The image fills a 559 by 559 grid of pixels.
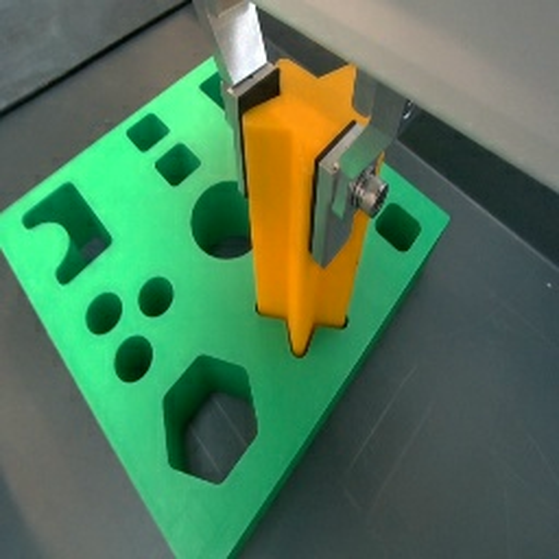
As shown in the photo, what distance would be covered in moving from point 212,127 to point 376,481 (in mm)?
227

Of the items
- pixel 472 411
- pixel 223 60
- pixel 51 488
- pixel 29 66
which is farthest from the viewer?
pixel 29 66

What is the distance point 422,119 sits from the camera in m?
0.316

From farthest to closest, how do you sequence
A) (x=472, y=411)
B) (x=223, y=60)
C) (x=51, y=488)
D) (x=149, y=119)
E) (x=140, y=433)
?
(x=149, y=119)
(x=472, y=411)
(x=51, y=488)
(x=140, y=433)
(x=223, y=60)

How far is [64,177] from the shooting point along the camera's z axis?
0.817 ft

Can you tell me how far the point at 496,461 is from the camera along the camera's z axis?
221 mm

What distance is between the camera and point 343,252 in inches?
6.29

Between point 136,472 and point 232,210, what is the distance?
0.506 feet

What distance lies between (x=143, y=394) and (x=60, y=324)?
0.064 metres

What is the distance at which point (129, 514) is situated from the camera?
0.676 ft

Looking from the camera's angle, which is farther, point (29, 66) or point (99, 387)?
point (29, 66)

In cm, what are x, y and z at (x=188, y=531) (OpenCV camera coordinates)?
(-4.0, 9.0, 16.0)

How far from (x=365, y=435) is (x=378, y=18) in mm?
198

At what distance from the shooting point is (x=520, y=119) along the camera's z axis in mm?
66

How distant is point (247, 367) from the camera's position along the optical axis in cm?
19.3

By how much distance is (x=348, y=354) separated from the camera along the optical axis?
0.196 metres

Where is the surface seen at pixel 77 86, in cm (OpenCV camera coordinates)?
(-21.3, -15.8, 36.8)

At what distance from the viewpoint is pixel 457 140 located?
301 millimetres

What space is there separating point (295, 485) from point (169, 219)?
156mm

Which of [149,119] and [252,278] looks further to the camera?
[149,119]

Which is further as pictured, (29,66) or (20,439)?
(29,66)

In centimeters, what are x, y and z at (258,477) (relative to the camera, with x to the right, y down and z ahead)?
(-0.7, 7.4, 16.9)

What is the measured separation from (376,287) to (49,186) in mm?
237
